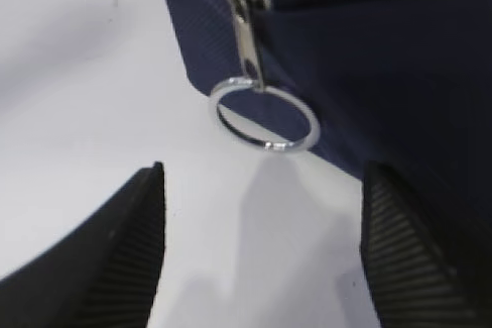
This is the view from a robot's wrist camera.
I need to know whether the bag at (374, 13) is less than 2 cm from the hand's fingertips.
No.

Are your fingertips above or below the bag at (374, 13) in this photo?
Below.

